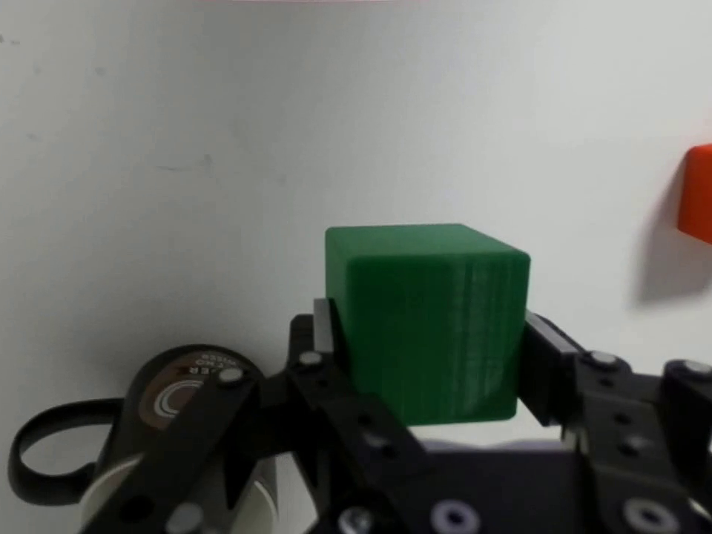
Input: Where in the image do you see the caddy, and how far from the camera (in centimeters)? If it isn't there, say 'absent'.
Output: absent
